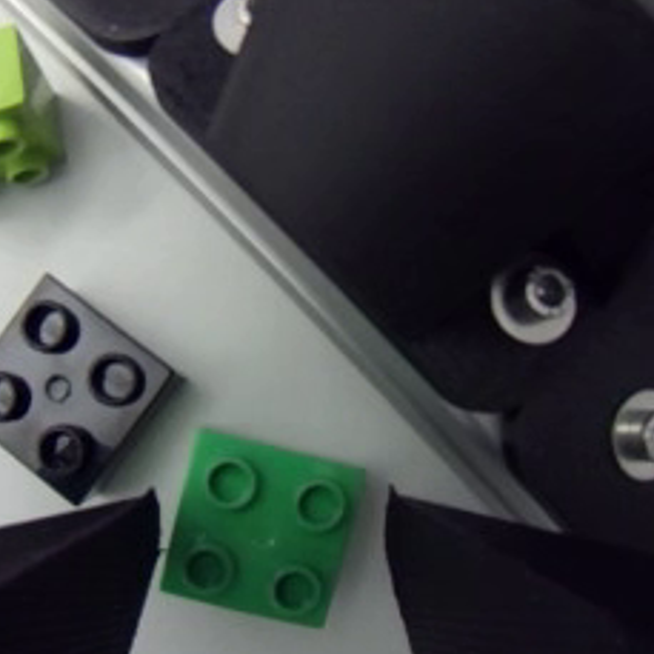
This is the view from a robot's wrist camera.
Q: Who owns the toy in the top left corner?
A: I can't tell who owns it from the photo.
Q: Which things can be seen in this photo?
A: A green brick, a black brick, part of a lime-green brick, two dark gripper fingers, and black parts with shiny metal fasteners on or beside a pale surface.
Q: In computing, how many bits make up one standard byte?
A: Eight
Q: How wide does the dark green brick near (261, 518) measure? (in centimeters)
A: Approximately 3.1 cm.
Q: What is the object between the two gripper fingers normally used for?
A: Building things in play
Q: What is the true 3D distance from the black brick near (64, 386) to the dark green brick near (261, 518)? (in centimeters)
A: Approximately 4.3 cm.
